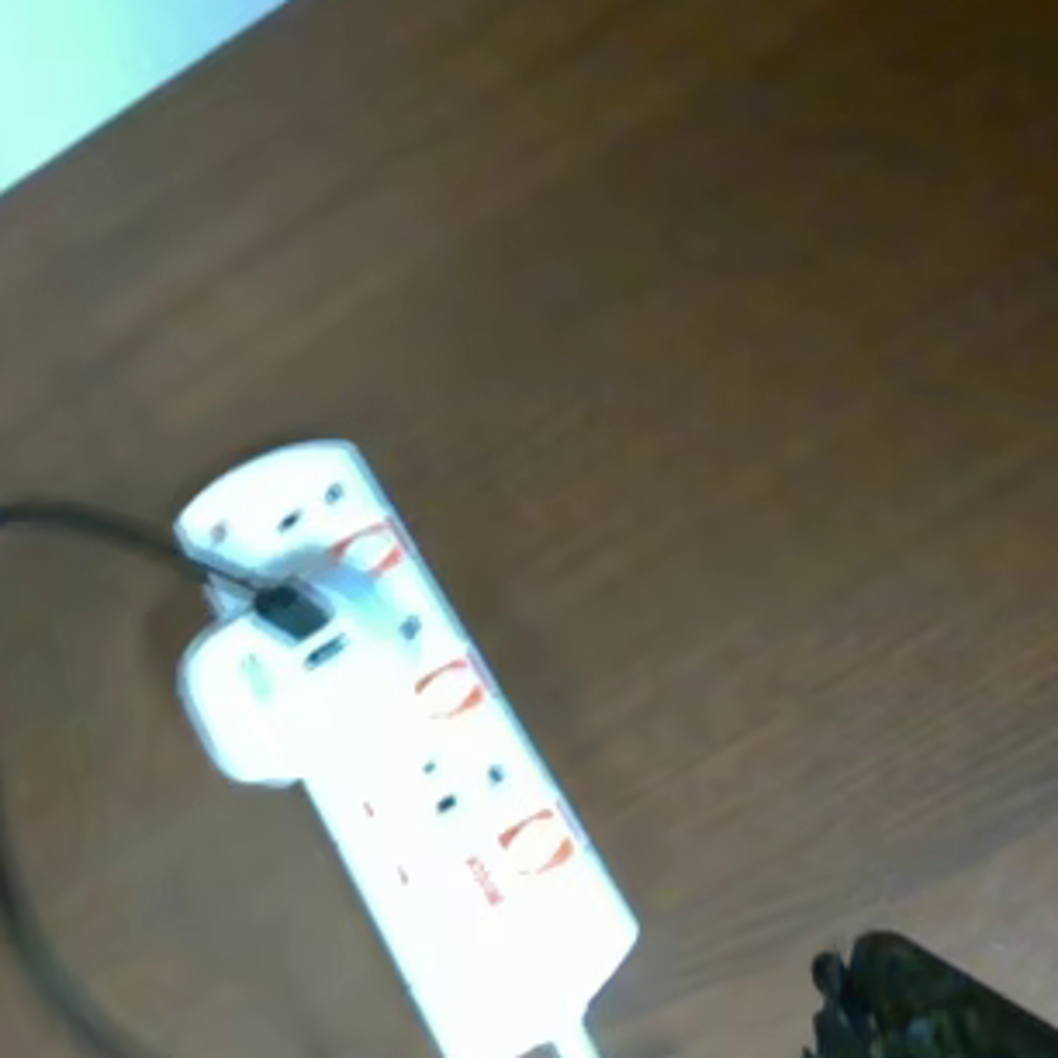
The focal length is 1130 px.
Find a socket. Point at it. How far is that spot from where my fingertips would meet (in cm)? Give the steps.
Where the fingertips would meet: pixel (381, 979), depth ≈ 9.5 cm
Socket: pixel (368, 713), depth ≈ 34.4 cm
Forward = object depth − fingertip depth = 34.4 − 9.5 = 24.9 cm
Right of the fingertips ≈ -0.5 cm
Down from the fingertips ≈ 1.0 cm
Straight-line distance = √(forward² + right² + down²) = √(24.9² + (-0.5)² + 1.0²) = 24.9 cm
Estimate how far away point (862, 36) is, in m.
0.418
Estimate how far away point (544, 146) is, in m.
0.435
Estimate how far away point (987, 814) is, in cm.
33.3
